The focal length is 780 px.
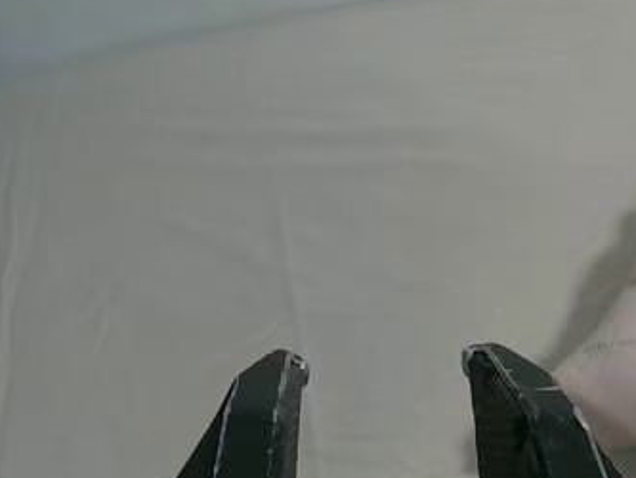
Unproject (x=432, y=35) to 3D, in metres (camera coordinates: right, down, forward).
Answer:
(0.121, -0.214, 0.843)

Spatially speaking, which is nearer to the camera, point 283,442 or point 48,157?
point 283,442

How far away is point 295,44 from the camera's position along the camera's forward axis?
0.87 metres

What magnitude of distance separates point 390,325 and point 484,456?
1.510 ft

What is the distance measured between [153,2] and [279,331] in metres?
0.48

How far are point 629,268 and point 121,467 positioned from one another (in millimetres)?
379

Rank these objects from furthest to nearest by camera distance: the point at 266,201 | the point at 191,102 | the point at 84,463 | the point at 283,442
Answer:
the point at 191,102, the point at 266,201, the point at 84,463, the point at 283,442

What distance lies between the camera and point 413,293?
577 mm

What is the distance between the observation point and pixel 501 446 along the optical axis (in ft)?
0.30

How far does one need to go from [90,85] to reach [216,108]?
6.47 inches

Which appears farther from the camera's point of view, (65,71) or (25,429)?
(65,71)

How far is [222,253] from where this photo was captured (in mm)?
655

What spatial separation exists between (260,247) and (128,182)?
177 millimetres

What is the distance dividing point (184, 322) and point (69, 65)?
44.3 centimetres

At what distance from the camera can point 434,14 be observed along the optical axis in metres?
0.87

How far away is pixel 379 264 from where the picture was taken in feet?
1.99

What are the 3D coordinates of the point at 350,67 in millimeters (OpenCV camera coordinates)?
(34, -176, 825)

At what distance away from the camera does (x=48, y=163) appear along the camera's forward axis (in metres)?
0.80

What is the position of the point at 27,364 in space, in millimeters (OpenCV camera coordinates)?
(-224, 97, 604)

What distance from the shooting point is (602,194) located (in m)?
0.62

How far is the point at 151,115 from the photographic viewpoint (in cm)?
82.0

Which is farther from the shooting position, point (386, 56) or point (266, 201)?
point (386, 56)

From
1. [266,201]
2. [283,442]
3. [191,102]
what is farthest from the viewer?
[191,102]
